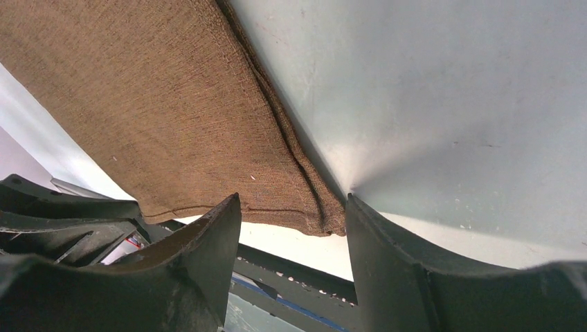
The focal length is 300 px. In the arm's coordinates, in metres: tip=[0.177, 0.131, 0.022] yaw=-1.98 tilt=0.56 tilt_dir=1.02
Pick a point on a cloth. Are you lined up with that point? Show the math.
Cloth: pixel (139, 69)
Spot straight below the gripper: (302, 187)
Gap right in the image ≈ -0.107 m
Gap up in the image ≈ 0.035 m
Image right, in the arm's axes = (cos(yaw), sin(yaw)) = (cos(-1.98), sin(-1.98)) = (-0.398, -0.917)
Image up, in the arm's axes = (-sin(yaw), cos(yaw)) = (0.917, -0.398)
Move = gap right × image right + gap up × image up = -0.107 × (-0.398, -0.917) + 0.035 × (0.917, -0.398) = (0.075, 0.084) m
New position = tip + move = (0.177, 0.131) + (0.075, 0.084) = (0.252, 0.215) m
Length of the move = √(0.075² + 0.084²) = 0.113 m
Lined up (within 0.02 m)? 0.113 ≥ 0.02, so no
